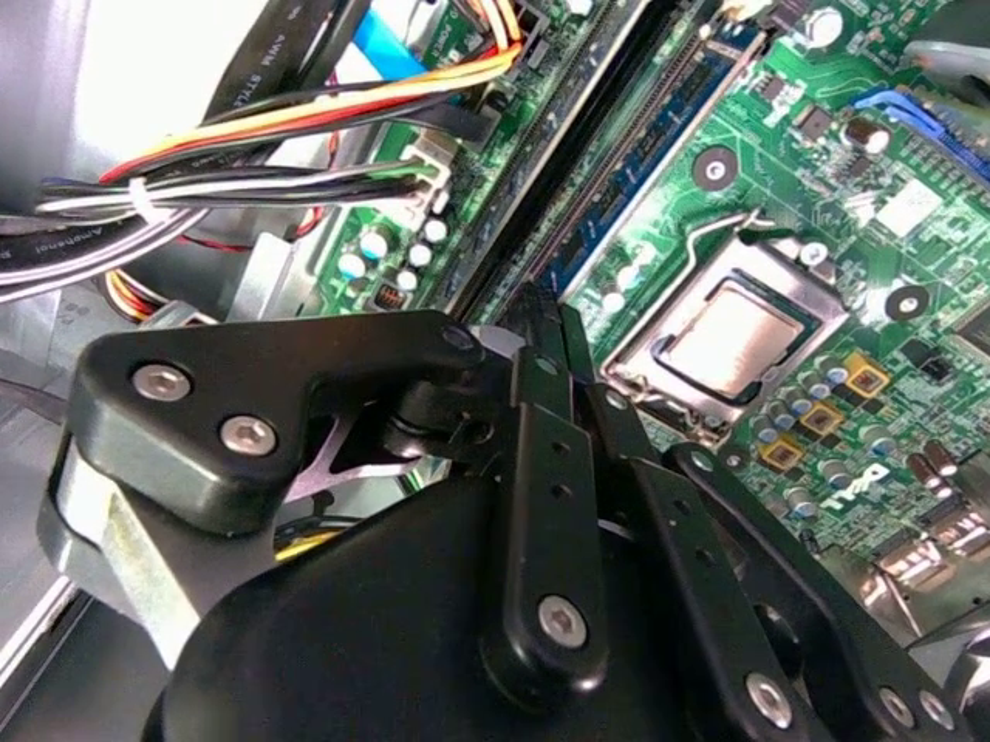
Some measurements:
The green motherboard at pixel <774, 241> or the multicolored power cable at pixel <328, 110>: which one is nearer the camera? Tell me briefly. The multicolored power cable is closer.
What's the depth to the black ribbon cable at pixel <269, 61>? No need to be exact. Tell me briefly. The black ribbon cable at pixel <269, 61> sits about 4 inches away.
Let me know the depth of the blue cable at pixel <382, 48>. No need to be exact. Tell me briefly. 5 inches.
